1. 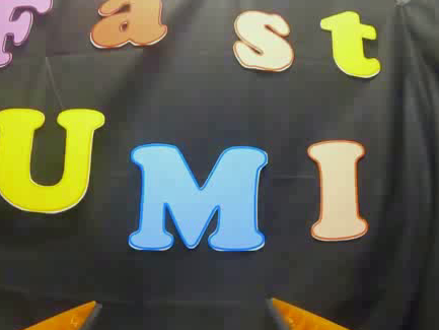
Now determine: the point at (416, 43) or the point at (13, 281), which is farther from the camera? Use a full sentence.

Of the point at (416, 43) and the point at (13, 281), the one sitting further away is the point at (416, 43).

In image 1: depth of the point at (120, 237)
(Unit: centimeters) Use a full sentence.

The distance from the camera to the point at (120, 237) is 81.6 centimetres.

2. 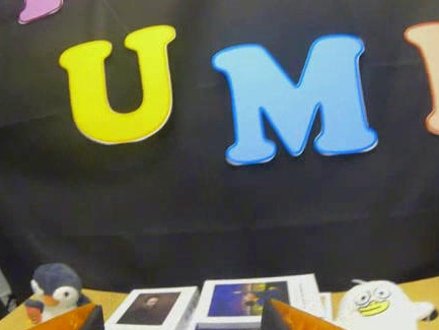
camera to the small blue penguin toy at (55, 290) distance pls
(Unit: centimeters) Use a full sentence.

Measured from the camera, the small blue penguin toy at (55, 290) is 53.0 centimetres away.

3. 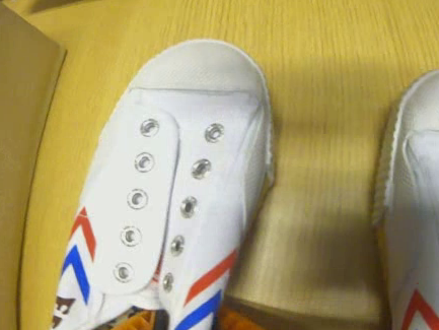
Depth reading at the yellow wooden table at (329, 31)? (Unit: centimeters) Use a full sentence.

In camera coordinates, the yellow wooden table at (329, 31) has a depth of 18.8 centimetres.

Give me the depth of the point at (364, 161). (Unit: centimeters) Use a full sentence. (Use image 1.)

From where the picture was taken, the point at (364, 161) is about 87.1 centimetres away.

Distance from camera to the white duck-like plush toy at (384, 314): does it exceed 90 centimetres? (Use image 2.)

no

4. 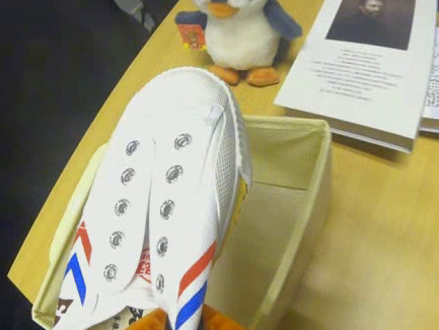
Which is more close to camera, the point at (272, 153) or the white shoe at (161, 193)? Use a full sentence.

Out of the point at (272, 153) and the white shoe at (161, 193), closest to the camera is the white shoe at (161, 193).

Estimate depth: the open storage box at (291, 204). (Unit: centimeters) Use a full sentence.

The distance between the lens and the open storage box at (291, 204) is 39.0 centimetres.

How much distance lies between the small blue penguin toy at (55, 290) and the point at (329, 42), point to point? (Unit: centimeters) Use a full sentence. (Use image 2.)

Measured in 3D, the distance from the small blue penguin toy at (55, 290) to the point at (329, 42) is 82.5 centimetres.

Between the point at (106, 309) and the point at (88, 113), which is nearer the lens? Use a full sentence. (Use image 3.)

From the camera's viewpoint, the closer of the point at (88, 113) and the point at (106, 309) is the point at (106, 309).

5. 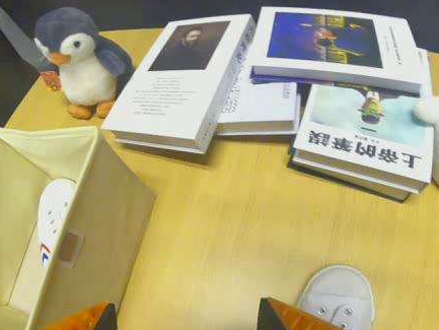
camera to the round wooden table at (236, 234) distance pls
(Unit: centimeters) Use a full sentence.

The distance from the camera to the round wooden table at (236, 234) is 40.8 centimetres.

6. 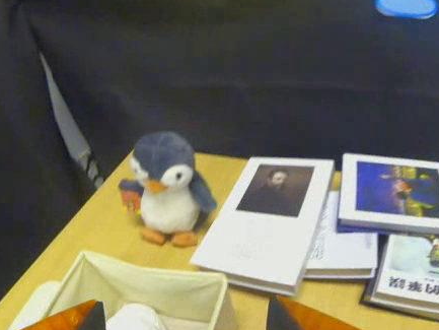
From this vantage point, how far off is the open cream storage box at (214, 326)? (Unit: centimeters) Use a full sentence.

Judging by eye, the open cream storage box at (214, 326) is 29.0 centimetres from the camera.

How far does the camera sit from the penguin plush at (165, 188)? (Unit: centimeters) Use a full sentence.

The distance between the lens and the penguin plush at (165, 188) is 51.3 centimetres.

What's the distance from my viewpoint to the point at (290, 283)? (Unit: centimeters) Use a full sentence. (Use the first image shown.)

Judging by eye, the point at (290, 283) is 82.8 centimetres from the camera.

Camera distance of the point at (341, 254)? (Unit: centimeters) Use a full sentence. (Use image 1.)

From the lens, the point at (341, 254) is about 84.5 centimetres away.

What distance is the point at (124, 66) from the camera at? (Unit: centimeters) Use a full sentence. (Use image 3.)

The distance between the lens and the point at (124, 66) is 22.4 centimetres.

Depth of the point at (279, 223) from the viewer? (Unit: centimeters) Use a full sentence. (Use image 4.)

In camera coordinates, the point at (279, 223) has a depth of 38.6 centimetres.

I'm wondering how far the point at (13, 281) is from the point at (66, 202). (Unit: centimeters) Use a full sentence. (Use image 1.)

The point at (66, 202) and the point at (13, 281) are 32.8 centimetres apart.

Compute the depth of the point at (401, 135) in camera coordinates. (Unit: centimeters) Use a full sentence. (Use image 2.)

Looking through the camera, the point at (401, 135) is about 67.8 centimetres away.

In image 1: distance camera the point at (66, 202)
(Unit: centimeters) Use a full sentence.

The depth at the point at (66, 202) is 81.6 centimetres.

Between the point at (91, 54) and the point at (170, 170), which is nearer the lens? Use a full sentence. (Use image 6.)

For the point at (170, 170) versus the point at (91, 54), closer to the camera is the point at (170, 170).

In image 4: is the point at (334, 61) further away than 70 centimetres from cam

no

